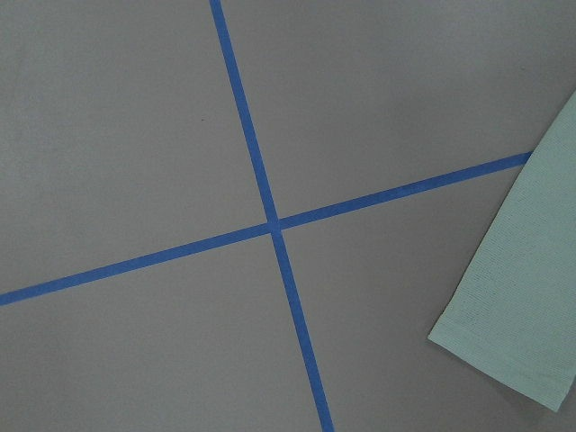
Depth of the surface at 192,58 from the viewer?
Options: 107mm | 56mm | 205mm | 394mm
394mm
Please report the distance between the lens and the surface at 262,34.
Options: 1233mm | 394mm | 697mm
394mm
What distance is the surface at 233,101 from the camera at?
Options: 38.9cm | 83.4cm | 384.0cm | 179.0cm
38.9cm
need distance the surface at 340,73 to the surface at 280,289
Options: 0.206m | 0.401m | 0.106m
0.206m
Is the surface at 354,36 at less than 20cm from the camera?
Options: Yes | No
No
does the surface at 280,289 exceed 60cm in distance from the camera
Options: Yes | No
No
